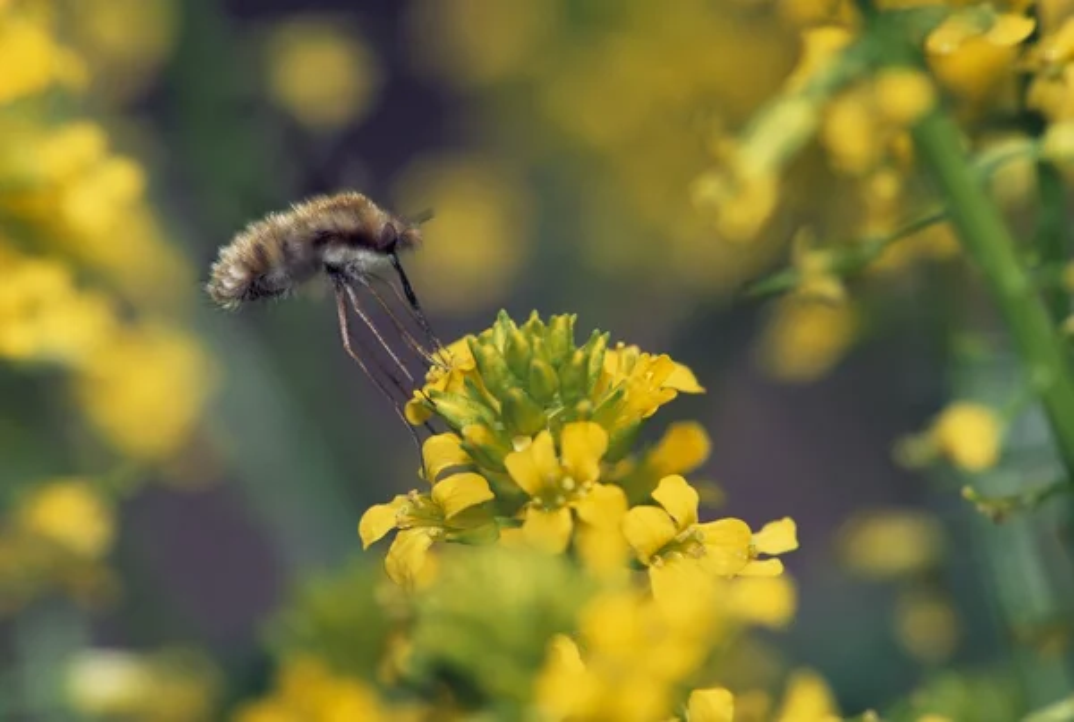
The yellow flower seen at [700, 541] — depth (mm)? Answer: 111 millimeters.
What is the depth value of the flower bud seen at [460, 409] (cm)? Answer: 11.4 centimeters.
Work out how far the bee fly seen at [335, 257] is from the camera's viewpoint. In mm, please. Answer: 134 millimeters.
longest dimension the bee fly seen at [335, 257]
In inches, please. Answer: 0.5 inches.
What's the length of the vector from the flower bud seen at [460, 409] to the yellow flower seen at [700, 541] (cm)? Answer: 1.2 centimeters.
